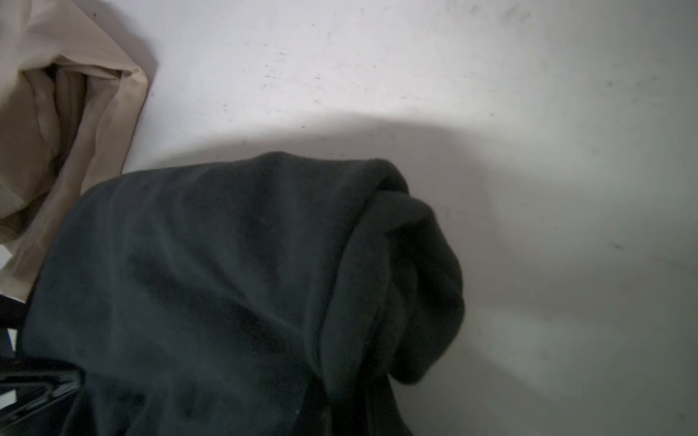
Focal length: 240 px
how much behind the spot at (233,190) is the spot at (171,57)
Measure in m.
Around 0.102 meters.

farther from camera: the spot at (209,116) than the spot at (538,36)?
Yes.

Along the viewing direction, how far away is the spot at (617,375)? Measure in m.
Around 0.083 meters.

